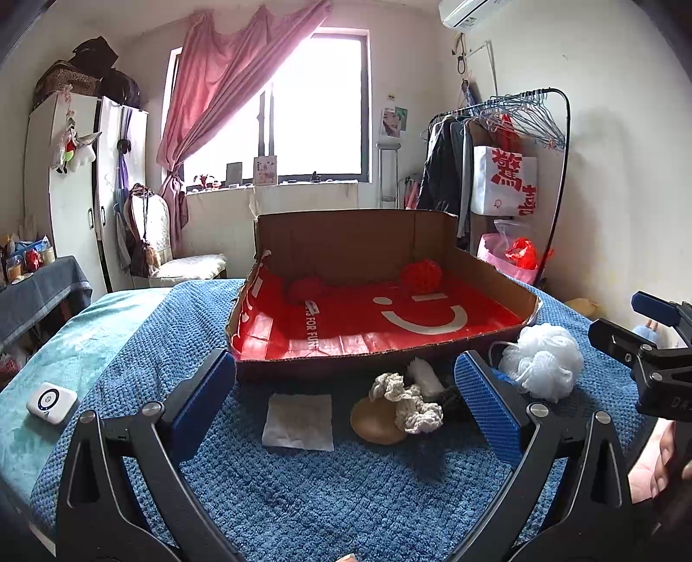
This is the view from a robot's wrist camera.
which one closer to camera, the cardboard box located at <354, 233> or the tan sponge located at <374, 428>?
the tan sponge
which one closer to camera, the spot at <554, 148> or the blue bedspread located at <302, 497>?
the blue bedspread located at <302, 497>
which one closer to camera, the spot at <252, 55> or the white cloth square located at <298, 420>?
the white cloth square located at <298, 420>
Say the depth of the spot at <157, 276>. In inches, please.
54.5 inches
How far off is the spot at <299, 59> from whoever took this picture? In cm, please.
158.6 centimetres
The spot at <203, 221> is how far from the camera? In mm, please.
1826 millimetres
